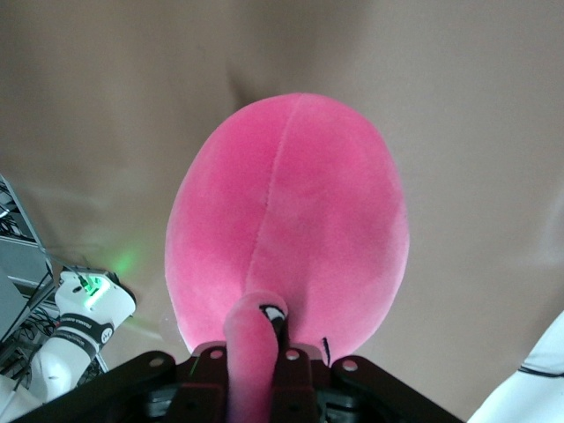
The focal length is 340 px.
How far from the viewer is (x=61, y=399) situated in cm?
9.4

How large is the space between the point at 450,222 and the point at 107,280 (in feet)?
2.67

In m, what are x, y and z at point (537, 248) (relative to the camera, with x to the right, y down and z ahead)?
(0.410, 0.053, 0.550)

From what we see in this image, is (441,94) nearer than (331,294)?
No

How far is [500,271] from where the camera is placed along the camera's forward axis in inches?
23.43

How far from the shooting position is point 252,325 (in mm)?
119

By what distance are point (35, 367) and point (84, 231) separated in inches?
12.07

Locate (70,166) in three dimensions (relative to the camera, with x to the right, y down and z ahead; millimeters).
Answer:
(-442, -101, 698)

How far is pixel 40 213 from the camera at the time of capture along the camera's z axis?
0.82 metres

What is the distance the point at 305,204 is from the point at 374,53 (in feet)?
1.18

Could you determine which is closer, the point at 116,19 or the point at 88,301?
the point at 116,19

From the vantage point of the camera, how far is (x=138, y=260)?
2.694 feet

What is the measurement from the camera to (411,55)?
0.43m

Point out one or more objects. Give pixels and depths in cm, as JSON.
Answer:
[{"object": "stalk", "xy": [249, 352], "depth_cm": 10.7}]

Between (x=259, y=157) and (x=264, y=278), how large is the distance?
59 millimetres

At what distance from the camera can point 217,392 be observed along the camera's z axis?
0.302 feet

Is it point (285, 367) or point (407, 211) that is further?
point (407, 211)

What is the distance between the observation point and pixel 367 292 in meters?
0.17
